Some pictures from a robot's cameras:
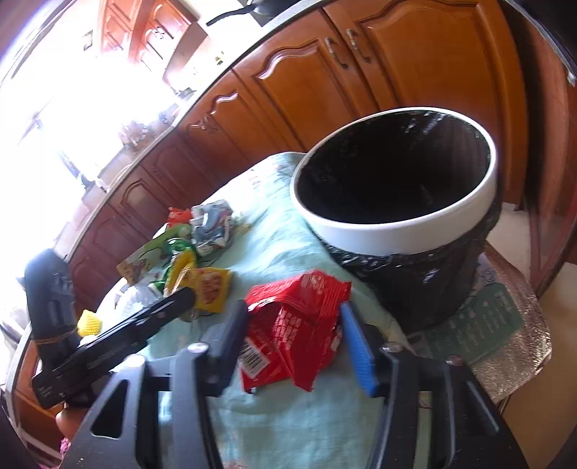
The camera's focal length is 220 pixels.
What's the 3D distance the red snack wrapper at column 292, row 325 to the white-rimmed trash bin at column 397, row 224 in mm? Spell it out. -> Eighty-one millimetres
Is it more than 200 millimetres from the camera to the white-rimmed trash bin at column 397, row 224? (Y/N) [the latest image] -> N
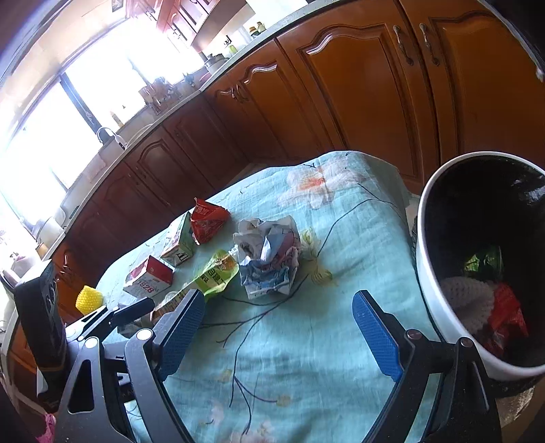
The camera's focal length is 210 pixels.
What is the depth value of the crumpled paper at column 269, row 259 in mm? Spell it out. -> One hundred sixty-five millimetres
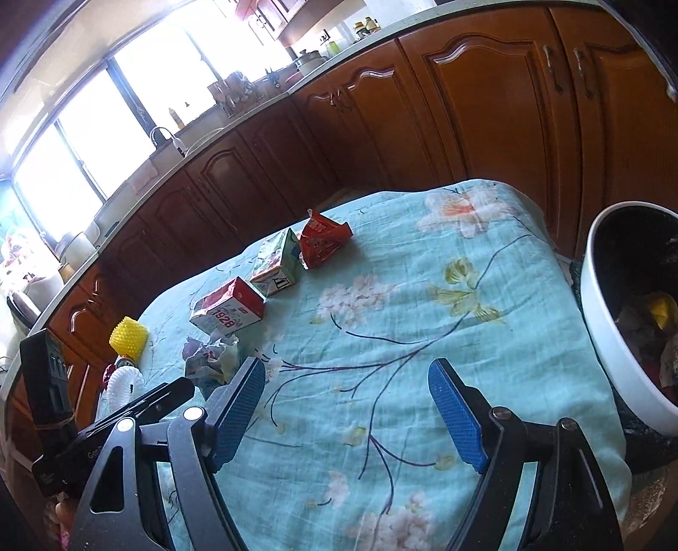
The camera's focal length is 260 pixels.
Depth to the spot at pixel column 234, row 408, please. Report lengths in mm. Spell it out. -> Eighty-two millimetres
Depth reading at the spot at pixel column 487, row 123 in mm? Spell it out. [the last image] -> Five hundred one millimetres
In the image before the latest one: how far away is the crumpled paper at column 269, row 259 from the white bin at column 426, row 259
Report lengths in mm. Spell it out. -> One hundred fifteen millimetres
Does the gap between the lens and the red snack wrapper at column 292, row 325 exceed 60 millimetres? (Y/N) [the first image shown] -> Y
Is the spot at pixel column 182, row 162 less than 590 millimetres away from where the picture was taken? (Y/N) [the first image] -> N
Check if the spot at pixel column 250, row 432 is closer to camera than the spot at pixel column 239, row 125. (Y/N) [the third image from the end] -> Y
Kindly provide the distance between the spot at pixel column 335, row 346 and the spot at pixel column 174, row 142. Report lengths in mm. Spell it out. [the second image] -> One thousand four hundred sixty-one millimetres
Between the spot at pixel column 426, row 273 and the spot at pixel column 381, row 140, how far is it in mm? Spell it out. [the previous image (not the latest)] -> Six hundred fifty-four millimetres
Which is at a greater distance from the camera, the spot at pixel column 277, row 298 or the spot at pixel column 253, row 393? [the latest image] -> The spot at pixel column 277, row 298
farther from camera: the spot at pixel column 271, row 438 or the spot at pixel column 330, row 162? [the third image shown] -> The spot at pixel column 330, row 162
